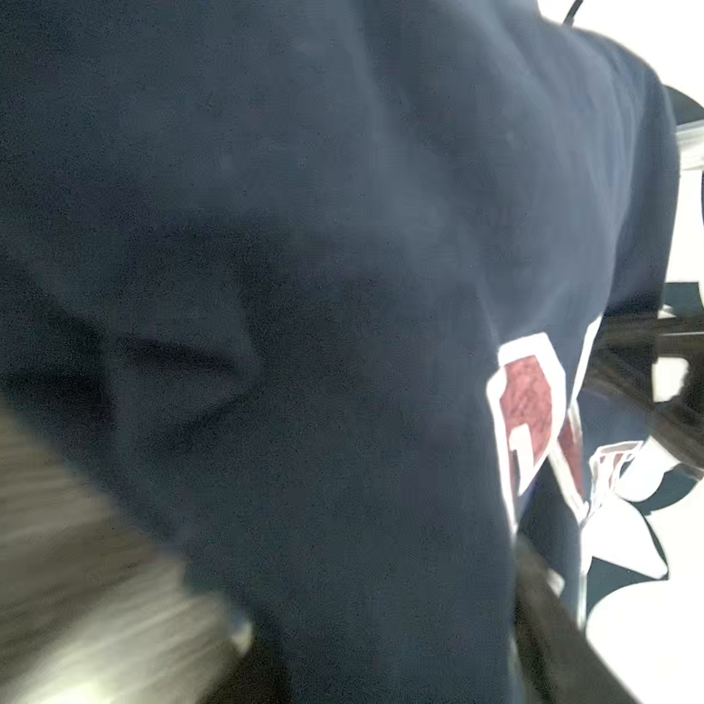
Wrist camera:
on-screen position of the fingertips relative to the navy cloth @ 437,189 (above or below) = Below
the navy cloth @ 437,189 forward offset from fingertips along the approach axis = 0.01 m
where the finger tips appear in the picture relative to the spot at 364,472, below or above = Below
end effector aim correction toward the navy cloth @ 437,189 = Right 0.01 m, then up 0.08 m
